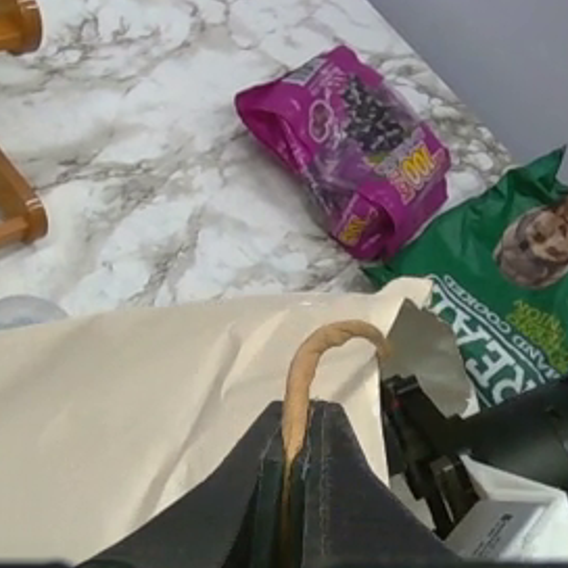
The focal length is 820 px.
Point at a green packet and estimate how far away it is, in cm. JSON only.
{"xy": [510, 255], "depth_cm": 71.0}
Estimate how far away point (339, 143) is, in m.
0.67
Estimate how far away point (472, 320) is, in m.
0.65
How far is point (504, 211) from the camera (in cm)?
71.4
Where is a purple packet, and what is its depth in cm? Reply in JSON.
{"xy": [370, 166], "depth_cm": 66.6}
